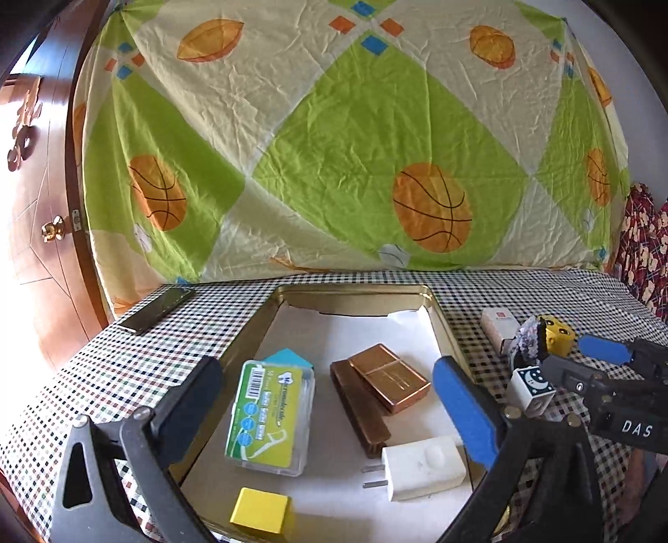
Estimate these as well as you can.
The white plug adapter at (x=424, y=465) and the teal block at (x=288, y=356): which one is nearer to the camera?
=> The white plug adapter
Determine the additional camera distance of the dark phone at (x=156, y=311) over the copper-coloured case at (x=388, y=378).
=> 16.6 centimetres
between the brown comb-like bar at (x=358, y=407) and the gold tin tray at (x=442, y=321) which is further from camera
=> The gold tin tray
